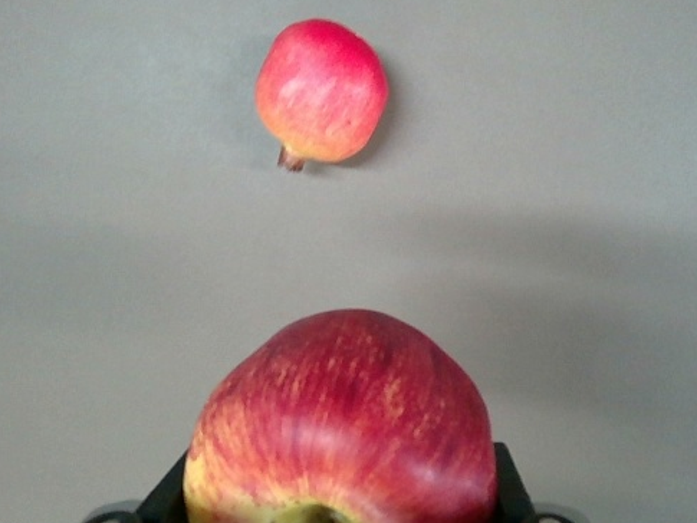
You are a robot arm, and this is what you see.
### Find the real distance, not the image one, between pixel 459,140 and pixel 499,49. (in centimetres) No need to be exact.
6 cm

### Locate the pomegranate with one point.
322,92

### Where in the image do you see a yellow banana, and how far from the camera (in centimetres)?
not in this picture

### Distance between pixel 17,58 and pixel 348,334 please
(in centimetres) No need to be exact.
38 cm

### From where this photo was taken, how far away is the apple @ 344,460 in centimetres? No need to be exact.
11 cm

